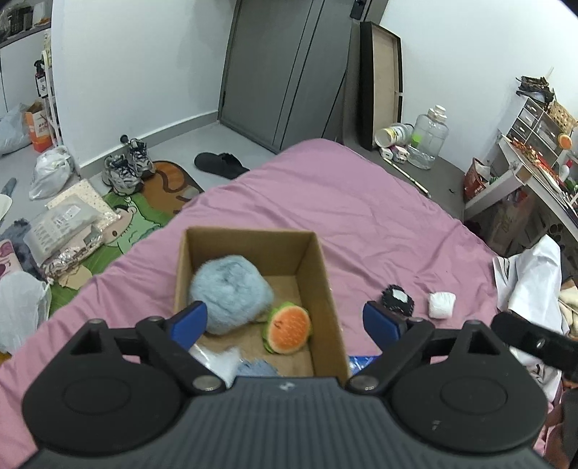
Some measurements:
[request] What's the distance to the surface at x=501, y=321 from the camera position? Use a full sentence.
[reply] In camera coordinates, the surface at x=501, y=321 has a depth of 5.0 inches.
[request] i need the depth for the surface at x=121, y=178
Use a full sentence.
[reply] Measured from the camera, the surface at x=121, y=178 is 36.0 inches away.
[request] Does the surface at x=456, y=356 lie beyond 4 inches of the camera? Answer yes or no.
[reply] No
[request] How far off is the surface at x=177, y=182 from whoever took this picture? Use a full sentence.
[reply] From the lens, the surface at x=177, y=182 is about 42.7 inches away.
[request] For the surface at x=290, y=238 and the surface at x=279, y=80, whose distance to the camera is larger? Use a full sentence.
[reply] Between the surface at x=279, y=80 and the surface at x=290, y=238, the one that lies farther from the camera is the surface at x=279, y=80.
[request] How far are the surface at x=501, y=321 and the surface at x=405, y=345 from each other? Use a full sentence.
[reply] Between the surface at x=501, y=321 and the surface at x=405, y=345, the distance is 4.6 inches.
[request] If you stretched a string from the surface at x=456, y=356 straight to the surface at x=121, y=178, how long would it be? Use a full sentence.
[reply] From the surface at x=456, y=356 to the surface at x=121, y=178 it is 45.1 inches.
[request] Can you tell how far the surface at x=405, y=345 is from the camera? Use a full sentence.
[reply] The range from the camera to the surface at x=405, y=345 is 3.0 inches.
